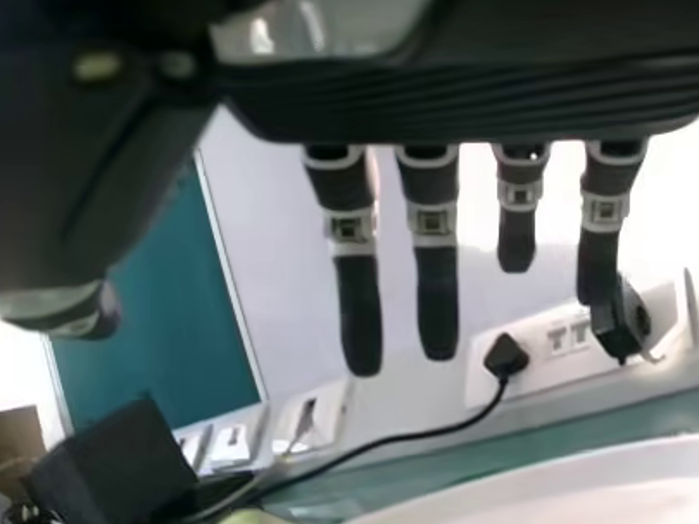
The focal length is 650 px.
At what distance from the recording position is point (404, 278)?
2.392ft

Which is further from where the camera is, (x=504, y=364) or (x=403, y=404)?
(x=403, y=404)

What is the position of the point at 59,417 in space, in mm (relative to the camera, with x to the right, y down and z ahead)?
(-605, 308, 1264)

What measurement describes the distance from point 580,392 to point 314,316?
0.392 meters

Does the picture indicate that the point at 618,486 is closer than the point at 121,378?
Yes

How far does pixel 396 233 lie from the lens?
730 mm

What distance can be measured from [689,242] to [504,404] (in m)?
0.223

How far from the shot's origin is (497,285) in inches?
25.34

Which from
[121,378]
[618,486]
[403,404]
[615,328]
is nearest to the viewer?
[618,486]

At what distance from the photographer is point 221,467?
805 millimetres

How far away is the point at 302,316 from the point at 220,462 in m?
0.219

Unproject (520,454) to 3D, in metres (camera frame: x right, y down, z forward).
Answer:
(0.127, 0.146, 0.466)

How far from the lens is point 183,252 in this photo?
972 mm

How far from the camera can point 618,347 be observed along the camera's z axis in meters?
0.464

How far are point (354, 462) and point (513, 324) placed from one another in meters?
0.213

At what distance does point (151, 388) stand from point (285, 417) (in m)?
0.386

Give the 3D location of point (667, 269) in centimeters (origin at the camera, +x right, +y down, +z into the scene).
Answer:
(27.6, 0.4, 52.4)

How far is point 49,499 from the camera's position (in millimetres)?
764

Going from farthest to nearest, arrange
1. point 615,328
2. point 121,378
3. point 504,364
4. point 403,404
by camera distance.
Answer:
point 121,378 → point 403,404 → point 504,364 → point 615,328

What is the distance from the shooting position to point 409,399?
2.114ft

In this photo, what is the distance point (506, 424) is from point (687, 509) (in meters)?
0.365

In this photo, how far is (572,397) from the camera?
0.506 metres

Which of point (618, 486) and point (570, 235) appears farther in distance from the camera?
point (570, 235)
